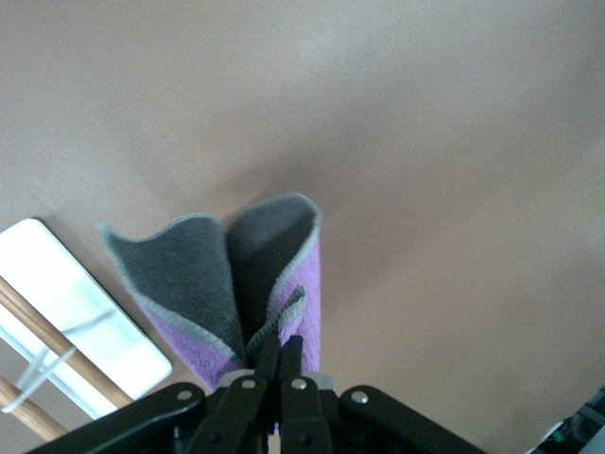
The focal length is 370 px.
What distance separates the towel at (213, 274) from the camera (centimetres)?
20.2 cm
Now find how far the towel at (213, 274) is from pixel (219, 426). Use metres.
0.118 m
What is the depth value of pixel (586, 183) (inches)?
25.8 in
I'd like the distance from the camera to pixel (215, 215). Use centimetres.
44.6 cm
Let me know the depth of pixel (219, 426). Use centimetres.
9.1 cm
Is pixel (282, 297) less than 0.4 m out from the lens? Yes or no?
Yes
